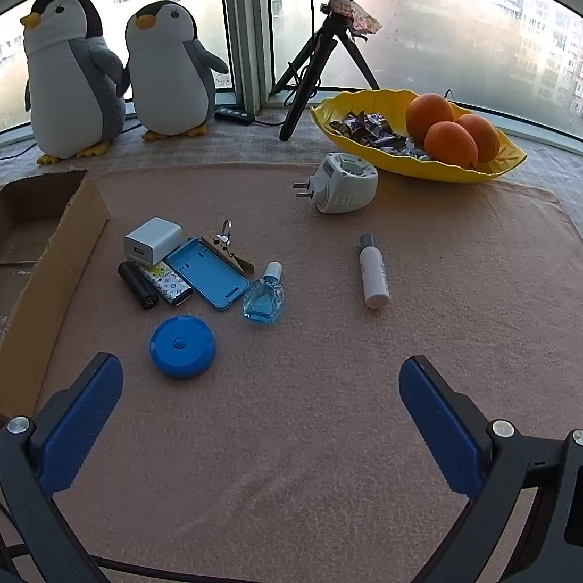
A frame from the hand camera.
Which direction must the black cylinder be moved, horizontally, to be centred in the photograph?
(1) left (2) right
-> 2
Which side of the image would the patterned lighter move toward on its way to the white tube, the left or the right?
(1) right (2) left
-> 1
Please say which way the white charger must be moved horizontally for it to be centred in this photo.
(1) left (2) right
-> 2
To get to the small blue bottle, must the white tube move right or left in the picture?
(1) left (2) right
-> 1
